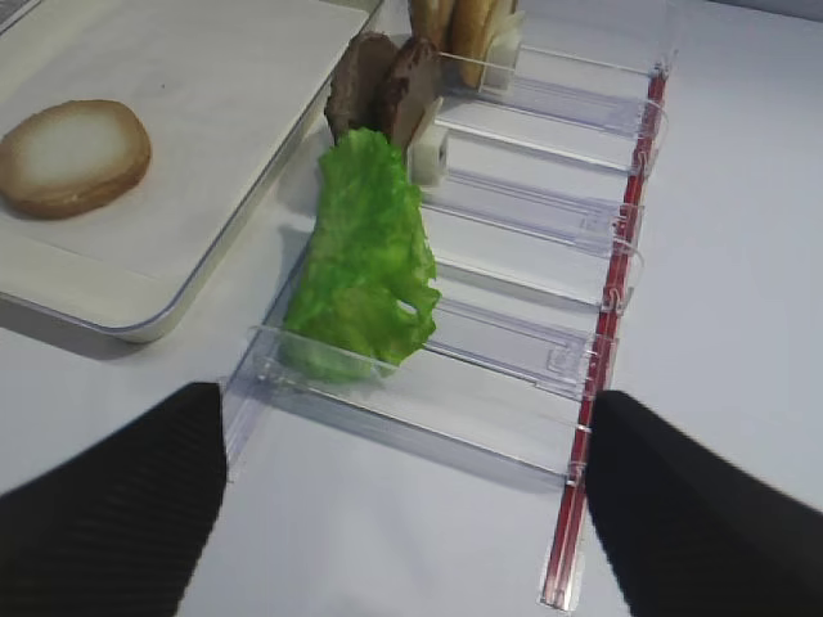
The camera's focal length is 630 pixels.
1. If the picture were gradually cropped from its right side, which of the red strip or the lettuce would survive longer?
the lettuce
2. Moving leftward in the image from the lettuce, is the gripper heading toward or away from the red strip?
away from
